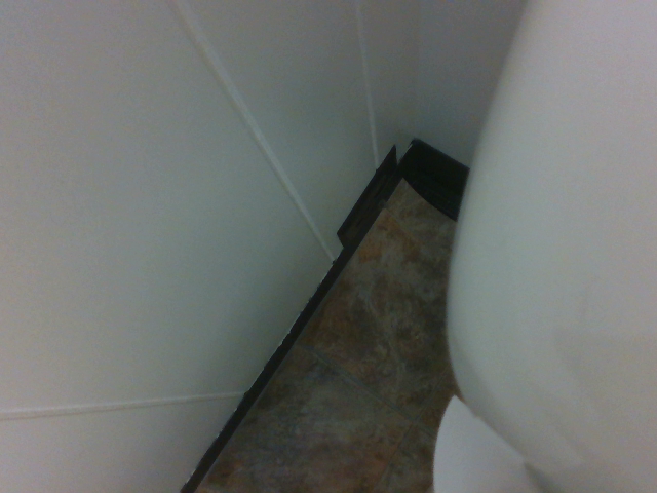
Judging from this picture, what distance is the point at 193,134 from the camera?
11.37 inches

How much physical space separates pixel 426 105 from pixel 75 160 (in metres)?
0.413

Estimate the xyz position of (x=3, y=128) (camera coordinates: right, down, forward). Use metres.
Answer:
(-0.101, -0.034, 0.194)

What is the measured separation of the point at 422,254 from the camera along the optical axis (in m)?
0.749

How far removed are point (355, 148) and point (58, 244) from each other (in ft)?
0.999

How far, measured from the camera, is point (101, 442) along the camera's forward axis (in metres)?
0.402

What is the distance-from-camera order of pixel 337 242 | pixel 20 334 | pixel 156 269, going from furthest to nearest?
pixel 337 242 → pixel 156 269 → pixel 20 334

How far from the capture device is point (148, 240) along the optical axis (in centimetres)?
30.9

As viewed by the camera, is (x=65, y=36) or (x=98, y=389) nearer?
(x=65, y=36)

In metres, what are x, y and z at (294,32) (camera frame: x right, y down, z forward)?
(-0.018, -0.105, 0.316)

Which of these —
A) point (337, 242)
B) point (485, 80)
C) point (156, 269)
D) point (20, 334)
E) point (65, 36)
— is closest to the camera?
point (65, 36)

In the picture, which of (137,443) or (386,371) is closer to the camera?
(137,443)

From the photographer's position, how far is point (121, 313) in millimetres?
328

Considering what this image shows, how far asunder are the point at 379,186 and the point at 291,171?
25.3 centimetres

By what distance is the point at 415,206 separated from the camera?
75.0 cm

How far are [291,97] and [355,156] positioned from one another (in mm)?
179

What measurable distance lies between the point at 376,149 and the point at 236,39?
30.5 cm

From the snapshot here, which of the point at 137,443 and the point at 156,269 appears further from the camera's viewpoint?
the point at 137,443

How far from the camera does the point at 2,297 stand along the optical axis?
239mm

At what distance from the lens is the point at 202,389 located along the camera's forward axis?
0.529 metres

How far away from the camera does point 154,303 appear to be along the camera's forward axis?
0.354 metres

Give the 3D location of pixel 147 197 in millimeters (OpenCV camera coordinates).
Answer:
(-84, -19, 286)

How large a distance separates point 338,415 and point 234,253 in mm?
380
